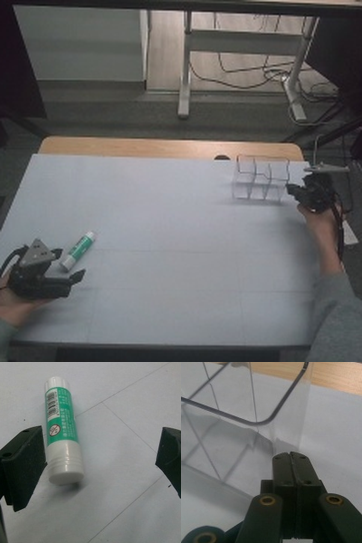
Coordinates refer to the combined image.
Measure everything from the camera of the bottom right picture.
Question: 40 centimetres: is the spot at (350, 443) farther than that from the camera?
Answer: nope

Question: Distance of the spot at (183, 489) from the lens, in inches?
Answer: 6.1

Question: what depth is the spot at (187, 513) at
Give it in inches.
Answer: 5.7

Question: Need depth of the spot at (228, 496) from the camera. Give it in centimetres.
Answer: 15.1

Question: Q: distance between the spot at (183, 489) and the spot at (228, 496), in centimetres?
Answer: 3.8

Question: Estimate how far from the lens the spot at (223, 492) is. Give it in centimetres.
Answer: 15.3

